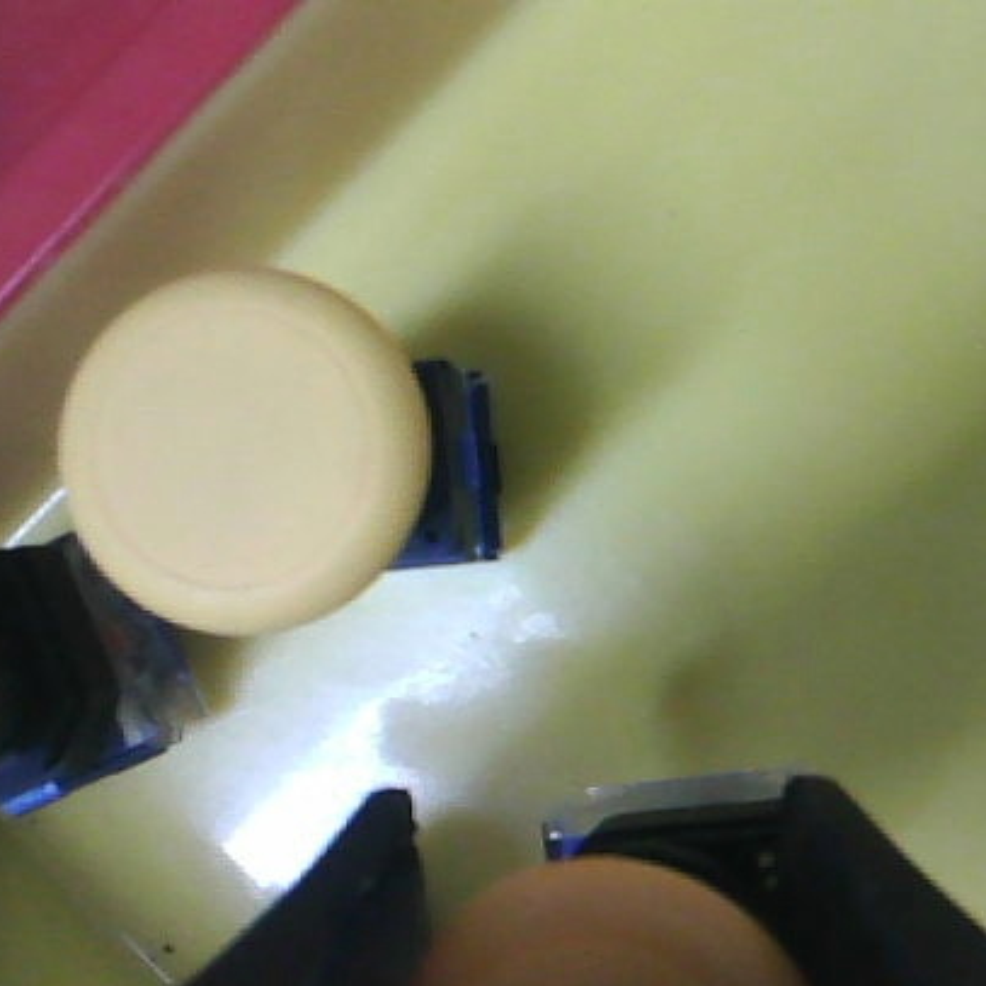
I'm curious how wide the yellow button near column 245, row 434 is.
roughly 38 mm
What is the depth value of the yellow button near column 245, row 434?
roughly 125 mm
